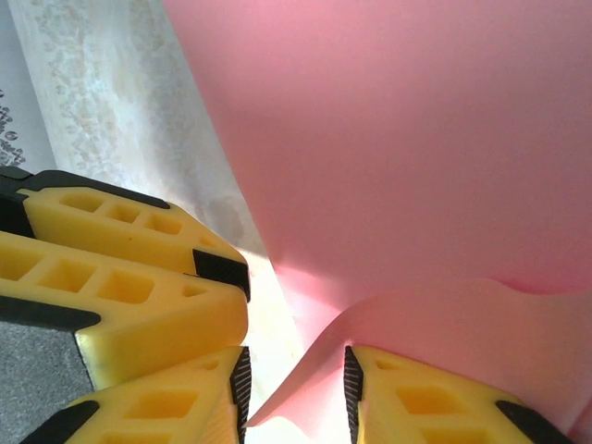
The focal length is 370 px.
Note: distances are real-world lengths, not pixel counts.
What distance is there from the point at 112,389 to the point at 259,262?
6.5 centimetres

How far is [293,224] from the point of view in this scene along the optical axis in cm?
10.4

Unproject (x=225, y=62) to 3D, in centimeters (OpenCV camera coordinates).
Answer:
(-2.1, -4.9, 10.8)

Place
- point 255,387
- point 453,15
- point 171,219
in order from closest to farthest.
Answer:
point 453,15 < point 171,219 < point 255,387

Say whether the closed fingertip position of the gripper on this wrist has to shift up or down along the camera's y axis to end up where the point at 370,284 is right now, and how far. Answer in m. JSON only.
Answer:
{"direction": "up", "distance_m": 0.022}

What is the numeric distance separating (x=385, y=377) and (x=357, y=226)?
0.033 m

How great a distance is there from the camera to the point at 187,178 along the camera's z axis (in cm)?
15.5

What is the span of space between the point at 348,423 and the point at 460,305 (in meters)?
0.053

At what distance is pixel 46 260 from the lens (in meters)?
0.078

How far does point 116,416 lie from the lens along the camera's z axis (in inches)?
2.37

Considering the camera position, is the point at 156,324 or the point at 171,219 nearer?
the point at 156,324

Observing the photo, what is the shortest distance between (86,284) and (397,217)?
0.066m

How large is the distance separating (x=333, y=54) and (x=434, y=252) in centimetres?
4.5

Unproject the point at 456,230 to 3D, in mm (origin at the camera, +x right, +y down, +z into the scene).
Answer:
(29, 1, 65)

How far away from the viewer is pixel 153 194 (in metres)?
0.202

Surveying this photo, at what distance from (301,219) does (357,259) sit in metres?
0.021

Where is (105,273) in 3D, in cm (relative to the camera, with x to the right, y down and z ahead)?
(-4.2, 1.0, 8.0)

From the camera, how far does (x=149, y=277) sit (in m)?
0.084

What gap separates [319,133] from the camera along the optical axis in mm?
85

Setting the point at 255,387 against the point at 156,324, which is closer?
the point at 156,324

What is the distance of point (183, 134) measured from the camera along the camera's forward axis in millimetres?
146

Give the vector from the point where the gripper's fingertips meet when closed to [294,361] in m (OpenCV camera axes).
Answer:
(-0.001, 0.012, 0.033)

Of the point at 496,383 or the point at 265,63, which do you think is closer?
the point at 496,383

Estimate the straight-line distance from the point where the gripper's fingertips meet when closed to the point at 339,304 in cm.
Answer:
1.9

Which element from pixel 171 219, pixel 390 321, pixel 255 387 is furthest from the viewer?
pixel 255 387

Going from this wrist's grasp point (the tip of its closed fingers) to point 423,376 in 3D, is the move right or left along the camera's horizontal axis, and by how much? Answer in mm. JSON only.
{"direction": "right", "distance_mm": 25}

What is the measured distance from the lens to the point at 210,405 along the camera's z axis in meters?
0.065
